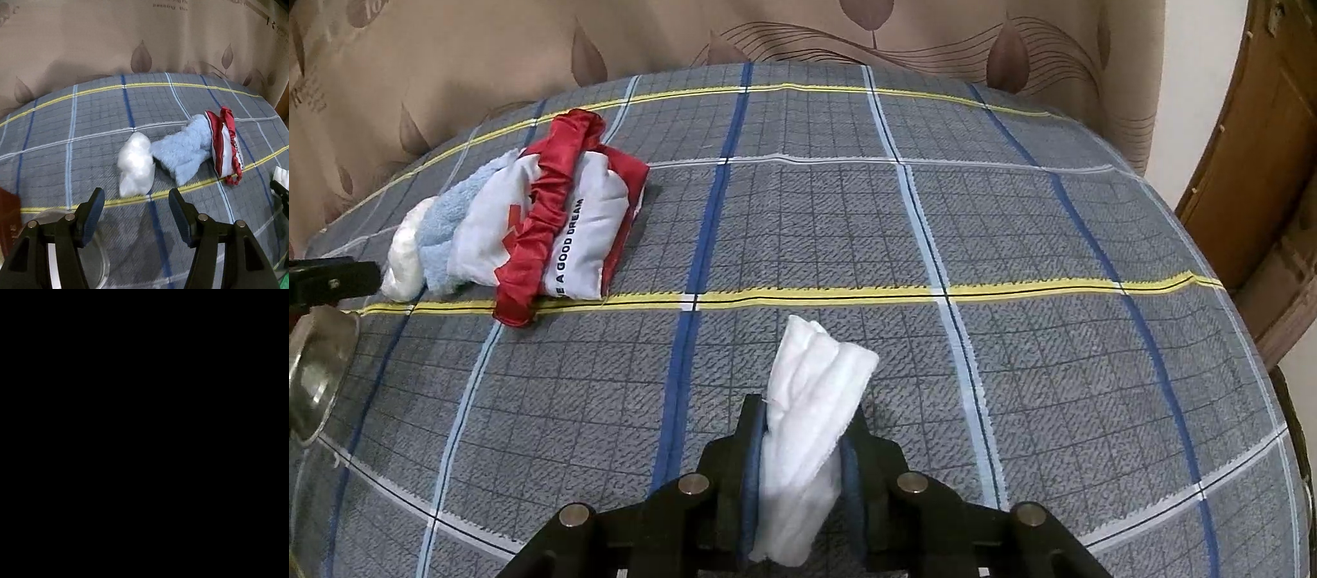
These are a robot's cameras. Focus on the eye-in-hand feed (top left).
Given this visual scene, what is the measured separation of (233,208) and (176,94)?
238 mm

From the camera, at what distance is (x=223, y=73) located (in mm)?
333

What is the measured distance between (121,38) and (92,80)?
11.2 centimetres

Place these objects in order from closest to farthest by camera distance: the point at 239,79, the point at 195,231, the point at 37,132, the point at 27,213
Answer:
1. the point at 195,231
2. the point at 27,213
3. the point at 37,132
4. the point at 239,79

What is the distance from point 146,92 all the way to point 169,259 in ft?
0.906

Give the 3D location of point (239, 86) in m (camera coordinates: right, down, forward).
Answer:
(0.329, -0.207, 0.356)

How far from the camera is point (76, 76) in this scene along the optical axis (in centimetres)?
24.2

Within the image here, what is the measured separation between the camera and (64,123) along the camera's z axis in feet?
0.690

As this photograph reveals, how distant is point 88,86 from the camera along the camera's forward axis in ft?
0.822

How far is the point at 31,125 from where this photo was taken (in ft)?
0.670

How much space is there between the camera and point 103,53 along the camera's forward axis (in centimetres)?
22.5

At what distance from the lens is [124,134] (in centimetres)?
20.4

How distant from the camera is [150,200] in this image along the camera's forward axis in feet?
0.495

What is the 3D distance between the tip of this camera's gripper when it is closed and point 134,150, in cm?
3.9

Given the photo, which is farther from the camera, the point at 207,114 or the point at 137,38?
the point at 137,38

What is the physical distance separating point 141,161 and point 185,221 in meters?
0.081

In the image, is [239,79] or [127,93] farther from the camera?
[239,79]

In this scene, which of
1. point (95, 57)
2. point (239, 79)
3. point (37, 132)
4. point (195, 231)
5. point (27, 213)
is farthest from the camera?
point (239, 79)

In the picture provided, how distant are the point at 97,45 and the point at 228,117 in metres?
0.266

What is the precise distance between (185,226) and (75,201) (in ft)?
0.439

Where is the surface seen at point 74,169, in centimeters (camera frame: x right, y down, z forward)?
(-9.6, 3.3, 16.6)

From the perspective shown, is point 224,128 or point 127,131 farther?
point 127,131

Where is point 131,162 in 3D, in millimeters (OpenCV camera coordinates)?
(-13, 19, 140)

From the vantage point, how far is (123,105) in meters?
0.240

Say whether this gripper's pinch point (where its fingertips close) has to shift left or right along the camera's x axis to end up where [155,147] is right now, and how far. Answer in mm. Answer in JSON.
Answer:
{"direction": "right", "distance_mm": 20}

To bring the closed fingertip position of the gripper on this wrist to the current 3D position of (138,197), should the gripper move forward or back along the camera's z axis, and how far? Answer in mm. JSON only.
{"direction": "forward", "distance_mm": 24}

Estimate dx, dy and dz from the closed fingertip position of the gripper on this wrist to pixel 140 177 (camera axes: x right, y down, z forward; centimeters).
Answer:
(0.4, -0.9, 1.1)
